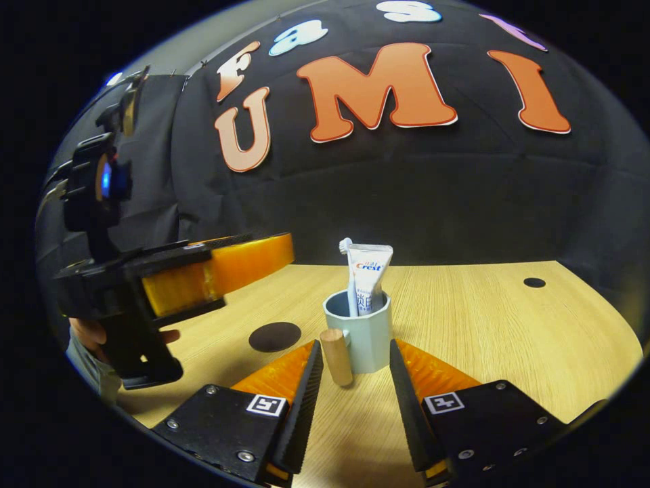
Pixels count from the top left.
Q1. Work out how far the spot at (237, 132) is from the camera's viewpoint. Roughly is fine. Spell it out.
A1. fifty-nine centimetres

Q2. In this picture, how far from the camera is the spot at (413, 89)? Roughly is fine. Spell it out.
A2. thirty-three centimetres

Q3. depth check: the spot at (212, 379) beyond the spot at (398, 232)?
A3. no

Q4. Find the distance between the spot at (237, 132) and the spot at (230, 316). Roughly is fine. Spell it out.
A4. sixty-two centimetres

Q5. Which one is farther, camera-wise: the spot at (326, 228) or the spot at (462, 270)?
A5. the spot at (326, 228)

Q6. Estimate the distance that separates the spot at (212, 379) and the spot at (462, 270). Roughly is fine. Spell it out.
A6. fifty-seven centimetres

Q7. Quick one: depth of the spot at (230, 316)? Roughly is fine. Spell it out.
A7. forty-one centimetres

